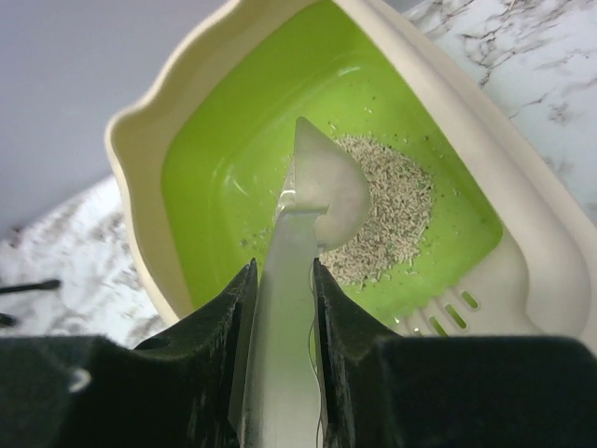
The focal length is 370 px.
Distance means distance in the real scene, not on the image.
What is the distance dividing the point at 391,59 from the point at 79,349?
20.5 centimetres

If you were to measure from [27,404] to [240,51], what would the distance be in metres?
0.345

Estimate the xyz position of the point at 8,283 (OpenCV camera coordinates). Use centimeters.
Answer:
(-56.7, 11.1, 70.2)

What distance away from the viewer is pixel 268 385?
0.109 m

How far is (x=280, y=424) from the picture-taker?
0.104 meters

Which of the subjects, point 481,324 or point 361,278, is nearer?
point 481,324

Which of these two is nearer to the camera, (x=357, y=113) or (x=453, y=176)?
(x=453, y=176)

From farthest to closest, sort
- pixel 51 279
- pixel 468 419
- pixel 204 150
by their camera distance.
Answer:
pixel 51 279 → pixel 204 150 → pixel 468 419

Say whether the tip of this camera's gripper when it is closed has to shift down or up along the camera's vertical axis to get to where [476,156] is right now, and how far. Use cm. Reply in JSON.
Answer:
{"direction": "up", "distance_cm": 5.6}

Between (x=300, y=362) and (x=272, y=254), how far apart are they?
0.155ft

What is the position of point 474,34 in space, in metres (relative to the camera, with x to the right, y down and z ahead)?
(0.155, -0.171, 0.323)

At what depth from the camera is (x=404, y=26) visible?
20.8 centimetres

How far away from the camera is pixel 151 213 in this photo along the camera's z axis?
33.6 cm

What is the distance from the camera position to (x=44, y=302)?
2.027 feet

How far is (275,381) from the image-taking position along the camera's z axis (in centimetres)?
11.0

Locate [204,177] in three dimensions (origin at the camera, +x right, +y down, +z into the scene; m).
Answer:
(-0.111, -0.055, 0.421)

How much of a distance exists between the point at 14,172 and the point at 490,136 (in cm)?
64.0

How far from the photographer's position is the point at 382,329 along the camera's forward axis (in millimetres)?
85

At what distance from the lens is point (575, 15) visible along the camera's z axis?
0.285m

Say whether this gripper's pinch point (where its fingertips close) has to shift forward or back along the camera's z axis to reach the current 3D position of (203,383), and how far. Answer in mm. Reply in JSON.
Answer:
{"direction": "back", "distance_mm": 85}

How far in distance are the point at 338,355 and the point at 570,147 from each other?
0.967ft

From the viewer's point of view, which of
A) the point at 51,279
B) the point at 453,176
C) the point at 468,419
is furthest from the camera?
the point at 51,279

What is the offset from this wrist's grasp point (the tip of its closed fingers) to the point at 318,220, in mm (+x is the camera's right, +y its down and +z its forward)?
(14, -22, 25)

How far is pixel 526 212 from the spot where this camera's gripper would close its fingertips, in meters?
0.128

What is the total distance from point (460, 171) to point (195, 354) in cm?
28.8

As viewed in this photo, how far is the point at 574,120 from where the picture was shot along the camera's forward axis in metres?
0.272
